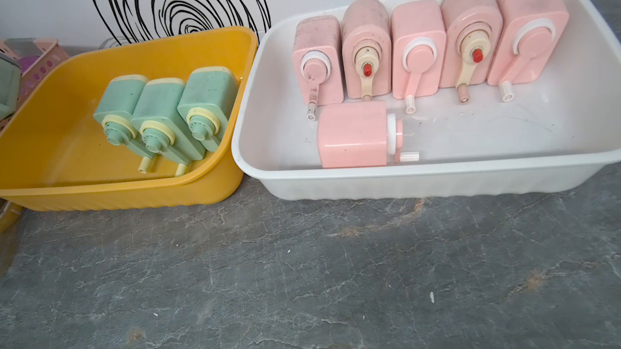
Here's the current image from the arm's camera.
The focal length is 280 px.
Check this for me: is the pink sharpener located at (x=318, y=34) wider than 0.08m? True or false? False.
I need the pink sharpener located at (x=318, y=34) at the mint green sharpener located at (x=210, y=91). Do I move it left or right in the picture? Left.
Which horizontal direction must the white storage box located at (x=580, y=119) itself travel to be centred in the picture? Left.
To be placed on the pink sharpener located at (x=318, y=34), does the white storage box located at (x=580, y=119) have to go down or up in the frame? Up.
